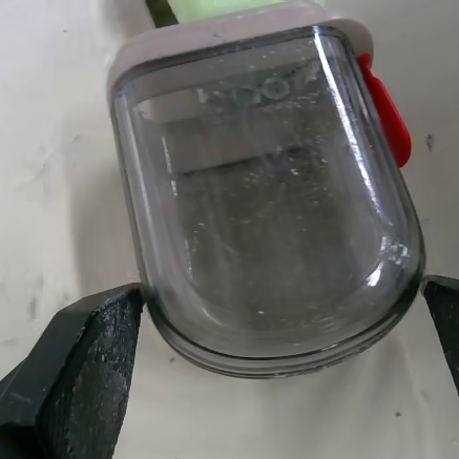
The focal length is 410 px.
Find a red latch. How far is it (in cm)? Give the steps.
Pixel: (395, 128)
Opposite edges: (367, 55), (407, 160)
Span in pixels = √((407 - 367)² + (160 - 55)²) = 112 px
Real span ≈ 3.0 cm
Distance = focal length × real span / span in pixels = 410 × 3.0 / 112 = 11.0 cm
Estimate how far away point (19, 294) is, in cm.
12.7
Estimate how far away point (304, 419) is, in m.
0.110
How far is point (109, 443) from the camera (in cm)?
7.8
